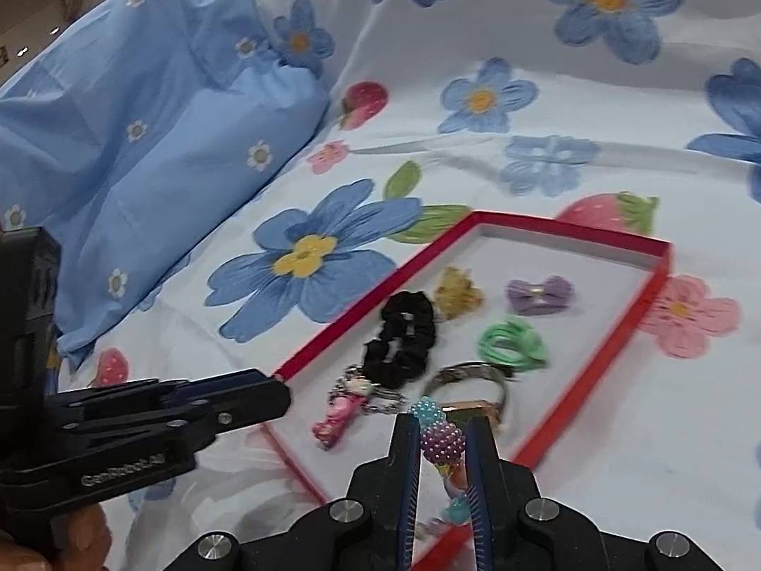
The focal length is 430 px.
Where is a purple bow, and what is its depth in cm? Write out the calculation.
Location: (547, 297)
Endpoints: (508, 299), (573, 292)
Size in pixels = √((573 − 508)² + (299 − 292)²) = 65 px
Actual size ≈ 5.1 cm
Depth = focal length × actual size ÷ size in pixels = 430 × 5.1 ÷ 65 = 33.7 cm
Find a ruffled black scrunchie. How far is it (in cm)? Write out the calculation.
Location: (395, 358)
Endpoints: (379, 332), (429, 349)
Size in pixels = √((429 − 379)² + (349 − 332)²) = 53 px
Actual size ≈ 4.2 cm
Depth = focal length × actual size ÷ size in pixels = 430 × 4.2 ÷ 53 = 34.1 cm
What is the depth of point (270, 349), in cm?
38.5
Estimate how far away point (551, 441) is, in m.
0.231
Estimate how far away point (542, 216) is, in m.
0.426
